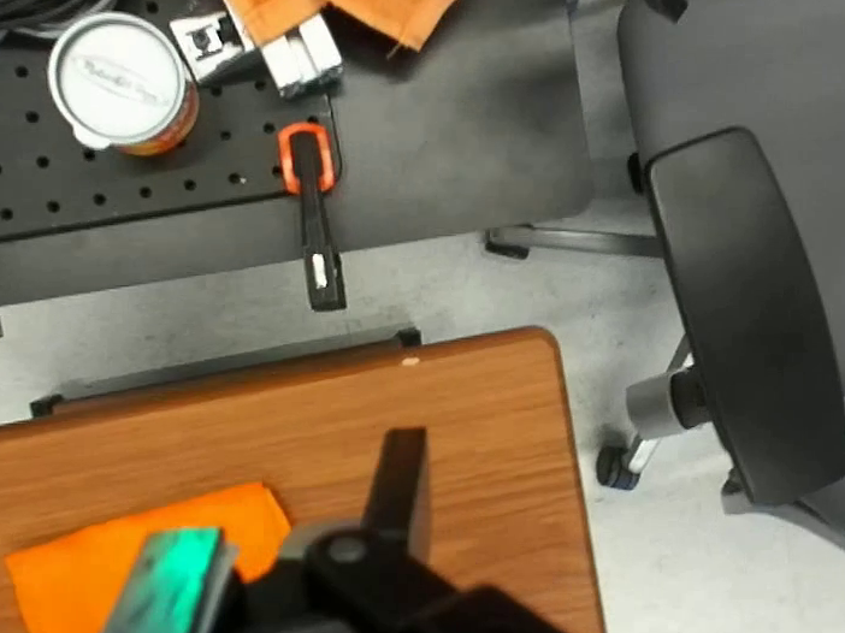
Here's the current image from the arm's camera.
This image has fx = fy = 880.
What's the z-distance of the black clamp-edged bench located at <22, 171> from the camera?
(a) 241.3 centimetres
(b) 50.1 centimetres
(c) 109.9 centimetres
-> (b)
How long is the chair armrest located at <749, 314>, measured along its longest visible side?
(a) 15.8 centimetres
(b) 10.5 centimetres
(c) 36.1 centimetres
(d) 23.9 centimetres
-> (d)
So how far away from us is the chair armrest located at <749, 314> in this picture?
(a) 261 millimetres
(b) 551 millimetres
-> (b)
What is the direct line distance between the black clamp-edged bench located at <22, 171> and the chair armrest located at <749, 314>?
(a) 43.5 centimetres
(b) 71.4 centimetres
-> (a)
